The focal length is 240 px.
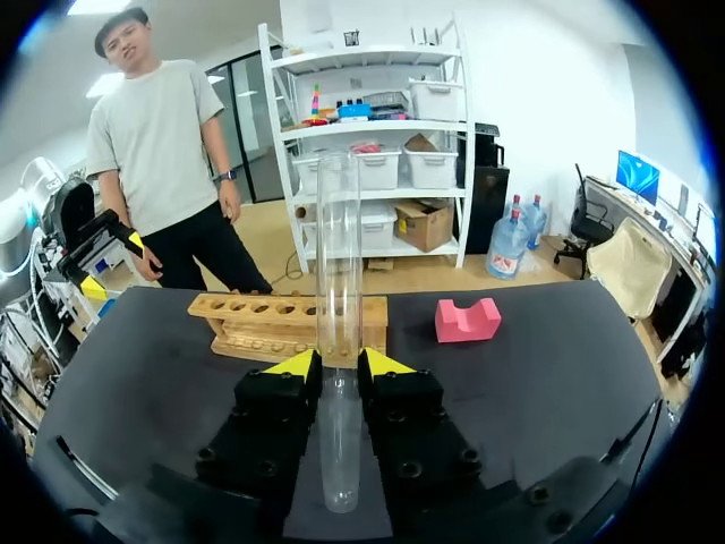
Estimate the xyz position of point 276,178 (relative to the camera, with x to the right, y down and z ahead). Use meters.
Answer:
(-1.008, -1.232, 3.192)

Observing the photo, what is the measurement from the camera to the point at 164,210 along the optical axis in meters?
0.54

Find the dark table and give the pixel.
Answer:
[544, 385]

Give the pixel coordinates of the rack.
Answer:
(261,323)

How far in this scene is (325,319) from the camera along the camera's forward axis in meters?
0.10

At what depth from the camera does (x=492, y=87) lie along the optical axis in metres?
1.21

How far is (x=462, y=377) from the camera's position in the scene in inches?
9.21

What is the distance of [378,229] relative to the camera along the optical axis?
1.52 meters

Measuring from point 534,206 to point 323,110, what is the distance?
181.1 cm

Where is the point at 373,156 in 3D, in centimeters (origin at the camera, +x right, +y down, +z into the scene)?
(14.4, -59.1, 122.4)

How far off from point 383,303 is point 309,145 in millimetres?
1755

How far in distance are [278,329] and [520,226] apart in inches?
62.36

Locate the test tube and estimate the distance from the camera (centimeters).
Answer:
(338, 283), 10.7 centimeters

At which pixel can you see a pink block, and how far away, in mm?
[467, 320], 278 mm

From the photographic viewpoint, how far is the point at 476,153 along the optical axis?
142.1 cm

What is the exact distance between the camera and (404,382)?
0.08 metres

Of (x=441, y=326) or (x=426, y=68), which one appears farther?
(x=426, y=68)

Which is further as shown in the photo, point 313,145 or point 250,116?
point 250,116

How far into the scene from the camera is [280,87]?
1.23 m

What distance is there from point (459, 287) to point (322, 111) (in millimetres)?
1489

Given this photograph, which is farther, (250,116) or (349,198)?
(250,116)
